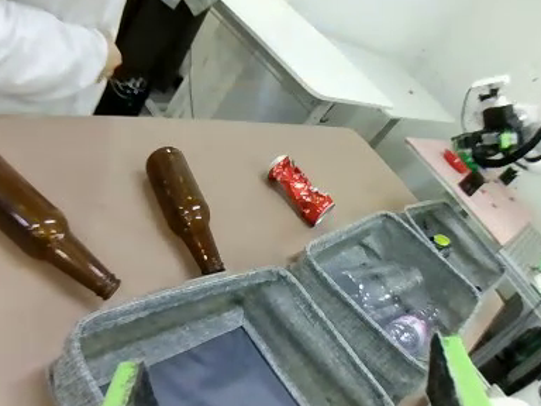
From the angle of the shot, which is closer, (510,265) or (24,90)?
(24,90)

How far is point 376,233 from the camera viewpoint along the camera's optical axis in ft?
2.76

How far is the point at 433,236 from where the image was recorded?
1082mm

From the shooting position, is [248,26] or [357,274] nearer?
[357,274]

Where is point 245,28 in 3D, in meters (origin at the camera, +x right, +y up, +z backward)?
(-0.081, 0.579, -1.632)

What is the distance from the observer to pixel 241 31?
1.65 metres

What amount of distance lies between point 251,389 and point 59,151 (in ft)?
1.22

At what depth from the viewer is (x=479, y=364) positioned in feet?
6.69

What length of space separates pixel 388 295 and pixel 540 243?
2.26 metres

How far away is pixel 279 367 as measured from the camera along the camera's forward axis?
555 mm

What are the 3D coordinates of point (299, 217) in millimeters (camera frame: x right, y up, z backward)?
(47, -24, -829)

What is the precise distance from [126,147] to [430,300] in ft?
1.77

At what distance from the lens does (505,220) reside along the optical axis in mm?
2295

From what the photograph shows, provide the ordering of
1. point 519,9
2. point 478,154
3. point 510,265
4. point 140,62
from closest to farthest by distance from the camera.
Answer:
1. point 478,154
2. point 140,62
3. point 510,265
4. point 519,9

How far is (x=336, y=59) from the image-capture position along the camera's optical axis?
1974 mm

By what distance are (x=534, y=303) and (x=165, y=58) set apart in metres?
1.72

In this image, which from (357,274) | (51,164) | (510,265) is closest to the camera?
(51,164)

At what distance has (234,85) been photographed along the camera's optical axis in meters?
2.43

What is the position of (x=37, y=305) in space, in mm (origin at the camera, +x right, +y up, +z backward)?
(-218, -94, -437)

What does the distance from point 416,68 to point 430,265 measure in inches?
138.99

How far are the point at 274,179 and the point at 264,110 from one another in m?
1.81

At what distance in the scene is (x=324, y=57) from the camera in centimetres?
189.9

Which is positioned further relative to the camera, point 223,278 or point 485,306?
point 485,306
